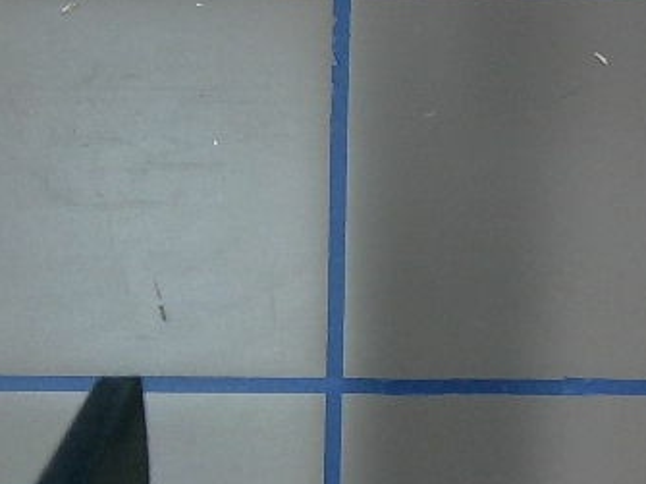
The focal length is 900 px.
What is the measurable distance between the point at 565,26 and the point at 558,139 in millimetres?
65

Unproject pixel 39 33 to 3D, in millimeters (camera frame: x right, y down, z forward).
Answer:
(-159, -117, 503)

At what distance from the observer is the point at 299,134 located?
514 millimetres

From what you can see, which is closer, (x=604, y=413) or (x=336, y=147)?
(x=336, y=147)

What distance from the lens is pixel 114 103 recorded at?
1.678ft

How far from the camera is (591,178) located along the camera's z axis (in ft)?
1.696

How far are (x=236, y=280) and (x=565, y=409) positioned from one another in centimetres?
21.4

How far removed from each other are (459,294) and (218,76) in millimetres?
189

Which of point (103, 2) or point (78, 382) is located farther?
point (78, 382)

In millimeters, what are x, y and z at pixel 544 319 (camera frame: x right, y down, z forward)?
(132, 46, 538)

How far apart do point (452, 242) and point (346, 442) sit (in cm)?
14.0

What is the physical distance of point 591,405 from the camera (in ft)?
1.805

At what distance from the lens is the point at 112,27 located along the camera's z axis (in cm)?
50.1

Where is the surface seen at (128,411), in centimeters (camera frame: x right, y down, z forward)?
(-2.9, 2.5, 13.6)

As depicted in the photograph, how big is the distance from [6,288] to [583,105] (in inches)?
13.84

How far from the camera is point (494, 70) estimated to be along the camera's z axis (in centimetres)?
50.3

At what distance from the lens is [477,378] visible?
54.7 cm

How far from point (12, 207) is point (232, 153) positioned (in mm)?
131

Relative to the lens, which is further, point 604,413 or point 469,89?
point 604,413

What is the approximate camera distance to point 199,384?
1.809ft

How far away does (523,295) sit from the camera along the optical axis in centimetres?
53.5
